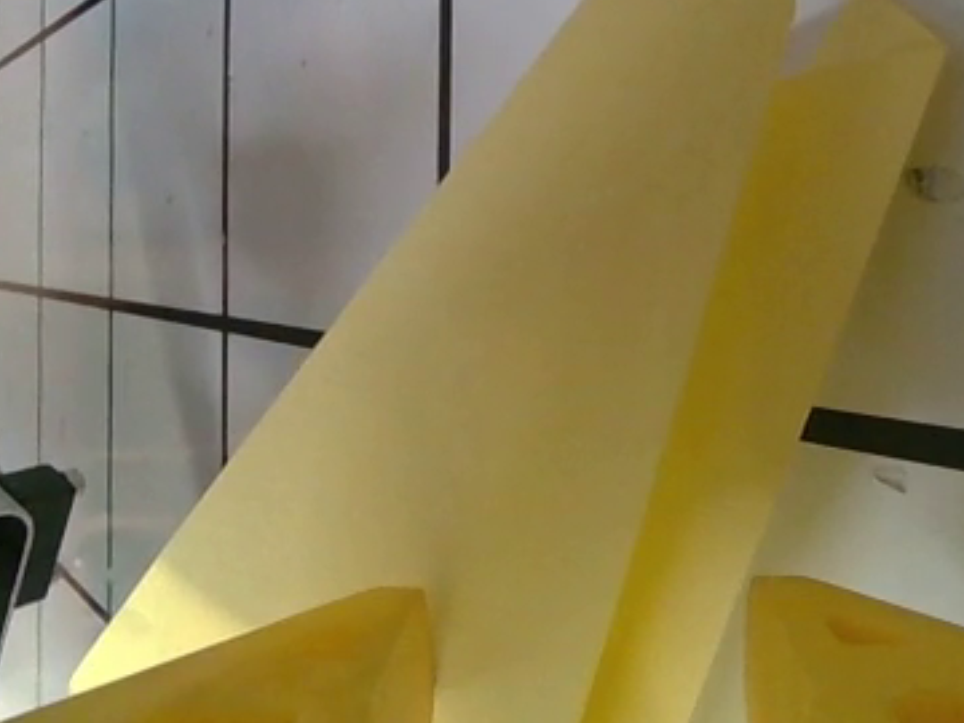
Could you tell me how far to the left or right the yellow paper near 842,121 is from the fingers? A rough figure will do. Tell me briefly. Something like 3 centimeters right.
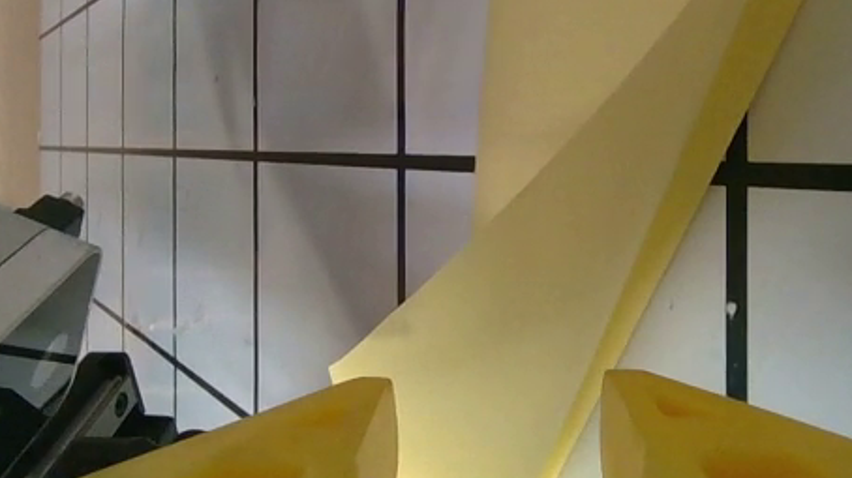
Could you tell me how far to the left or right the yellow paper near 642,17 is from the fingers? A rough figure will do. Tell me briefly. Something like 3 centimeters right.
